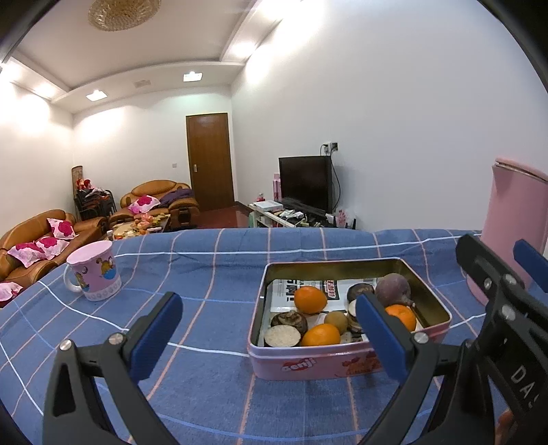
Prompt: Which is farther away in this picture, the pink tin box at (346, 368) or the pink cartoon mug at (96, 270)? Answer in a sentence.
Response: Between the pink tin box at (346, 368) and the pink cartoon mug at (96, 270), the more distant from the lens is the pink cartoon mug.

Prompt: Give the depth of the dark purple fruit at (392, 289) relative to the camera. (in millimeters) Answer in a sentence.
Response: Measured from the camera, the dark purple fruit at (392, 289) is 204 mm away.

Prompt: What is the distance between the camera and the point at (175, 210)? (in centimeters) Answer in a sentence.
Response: Seen from the camera, the point at (175, 210) lies at a depth of 299.9 cm.

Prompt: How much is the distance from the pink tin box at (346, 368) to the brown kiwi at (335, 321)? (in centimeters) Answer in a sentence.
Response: Going straight from the pink tin box at (346, 368) to the brown kiwi at (335, 321) covers 5.8 cm.

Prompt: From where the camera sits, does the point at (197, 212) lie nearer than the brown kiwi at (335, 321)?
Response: no

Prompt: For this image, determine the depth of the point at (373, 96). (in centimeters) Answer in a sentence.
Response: Looking through the camera, the point at (373, 96) is about 103.9 cm away.

